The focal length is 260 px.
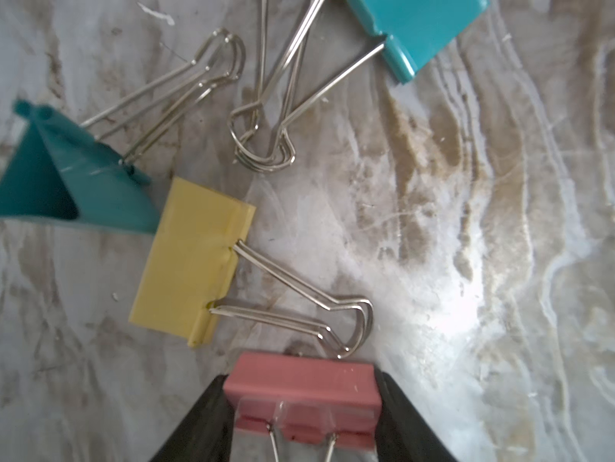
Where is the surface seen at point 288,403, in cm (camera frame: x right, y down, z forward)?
(-0.6, 5.3, 8.2)

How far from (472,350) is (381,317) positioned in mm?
33

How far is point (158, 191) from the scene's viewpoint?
0.344ft

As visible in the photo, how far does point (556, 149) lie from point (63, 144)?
0.471ft

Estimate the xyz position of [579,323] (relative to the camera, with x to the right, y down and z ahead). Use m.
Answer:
(0.091, 0.029, 0.087)

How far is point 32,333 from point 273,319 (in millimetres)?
113

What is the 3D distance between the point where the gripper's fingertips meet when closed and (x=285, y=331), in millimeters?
19

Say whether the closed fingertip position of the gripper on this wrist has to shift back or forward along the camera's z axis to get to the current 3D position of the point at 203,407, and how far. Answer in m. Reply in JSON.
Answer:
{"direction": "back", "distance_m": 0.019}

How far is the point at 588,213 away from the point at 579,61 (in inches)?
1.81

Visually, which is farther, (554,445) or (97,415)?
(97,415)

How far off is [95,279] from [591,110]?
19.3 cm

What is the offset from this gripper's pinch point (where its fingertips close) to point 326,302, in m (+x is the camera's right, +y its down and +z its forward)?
(0.009, -0.029, 0.003)

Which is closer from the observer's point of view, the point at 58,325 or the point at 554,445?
the point at 554,445

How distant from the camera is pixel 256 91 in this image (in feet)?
0.328

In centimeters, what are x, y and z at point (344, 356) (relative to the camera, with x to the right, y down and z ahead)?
(1.4, 4.4, 9.5)

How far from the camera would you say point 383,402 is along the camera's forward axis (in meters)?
0.078

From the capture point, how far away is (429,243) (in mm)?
93

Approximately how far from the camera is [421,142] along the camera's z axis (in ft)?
0.305

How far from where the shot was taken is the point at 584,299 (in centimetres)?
8.7

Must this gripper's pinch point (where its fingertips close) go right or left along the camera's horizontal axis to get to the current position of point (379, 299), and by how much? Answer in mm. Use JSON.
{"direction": "right", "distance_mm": 28}

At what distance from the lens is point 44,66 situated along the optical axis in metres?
0.111

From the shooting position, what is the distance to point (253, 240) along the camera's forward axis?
100mm

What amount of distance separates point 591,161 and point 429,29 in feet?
0.220

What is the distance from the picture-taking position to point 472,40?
3.59 inches
